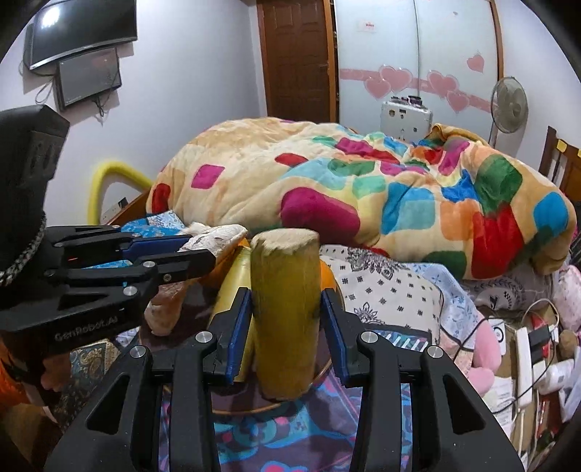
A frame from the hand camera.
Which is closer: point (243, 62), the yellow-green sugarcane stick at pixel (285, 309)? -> Closer: the yellow-green sugarcane stick at pixel (285, 309)
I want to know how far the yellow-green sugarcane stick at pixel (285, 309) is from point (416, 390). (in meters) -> About 0.072 m, straight-line.
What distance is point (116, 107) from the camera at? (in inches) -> Point (116, 107) sits about 34.4 in away.
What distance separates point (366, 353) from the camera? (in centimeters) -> Somewhere near 7.0 cm.
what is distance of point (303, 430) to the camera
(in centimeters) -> Depth: 12.1 cm.
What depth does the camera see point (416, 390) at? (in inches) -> The camera is 2.3 in from point (416, 390).
